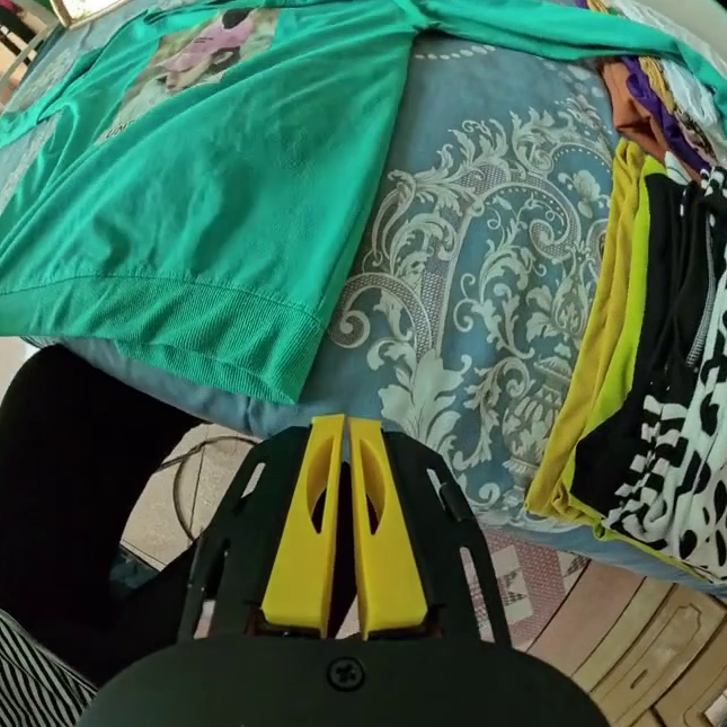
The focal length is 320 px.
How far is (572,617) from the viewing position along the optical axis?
767 millimetres

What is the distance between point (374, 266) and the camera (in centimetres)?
26.1

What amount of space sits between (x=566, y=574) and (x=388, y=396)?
105.6cm

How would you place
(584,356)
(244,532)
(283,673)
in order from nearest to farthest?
(283,673) → (244,532) → (584,356)

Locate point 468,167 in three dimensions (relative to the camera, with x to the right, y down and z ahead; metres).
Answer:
(0.097, -0.187, 0.265)

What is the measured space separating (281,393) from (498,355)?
17.6cm

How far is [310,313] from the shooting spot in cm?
24.5

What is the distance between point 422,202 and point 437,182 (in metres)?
0.028

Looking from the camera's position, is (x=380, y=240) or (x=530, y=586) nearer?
(x=380, y=240)

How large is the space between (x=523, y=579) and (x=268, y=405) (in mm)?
992

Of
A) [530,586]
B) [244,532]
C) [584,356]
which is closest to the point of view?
[244,532]

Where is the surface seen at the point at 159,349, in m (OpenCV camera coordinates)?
(-0.186, -0.020, 0.257)

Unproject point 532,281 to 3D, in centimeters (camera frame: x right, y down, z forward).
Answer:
(14.5, -7.6, 25.2)

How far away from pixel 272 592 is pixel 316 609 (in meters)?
0.010

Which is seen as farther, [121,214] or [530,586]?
[530,586]

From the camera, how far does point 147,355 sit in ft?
0.839

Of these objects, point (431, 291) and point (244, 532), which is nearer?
point (244, 532)

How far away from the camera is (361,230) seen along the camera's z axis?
0.260 meters

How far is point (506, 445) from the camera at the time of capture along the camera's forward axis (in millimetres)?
240

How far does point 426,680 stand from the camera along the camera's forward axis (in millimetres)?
34

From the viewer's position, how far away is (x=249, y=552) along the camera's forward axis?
0.060 m

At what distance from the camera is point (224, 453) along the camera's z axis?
846 mm

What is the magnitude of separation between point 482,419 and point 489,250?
14.3 centimetres
